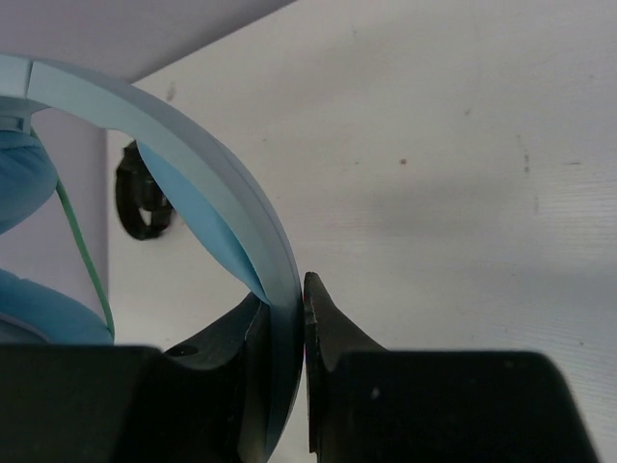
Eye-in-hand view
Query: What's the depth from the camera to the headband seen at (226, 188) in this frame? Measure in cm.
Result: Approximately 9.8 centimeters.
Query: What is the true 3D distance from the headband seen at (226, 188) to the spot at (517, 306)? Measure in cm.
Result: Approximately 30.7 centimeters.
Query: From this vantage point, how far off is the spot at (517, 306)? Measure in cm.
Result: Approximately 32.0 centimeters.
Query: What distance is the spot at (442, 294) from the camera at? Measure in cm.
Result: Approximately 36.3 centimeters.
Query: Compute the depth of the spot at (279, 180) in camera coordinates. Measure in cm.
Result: Approximately 50.6 centimeters.
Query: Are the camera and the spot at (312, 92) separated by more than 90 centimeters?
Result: No.
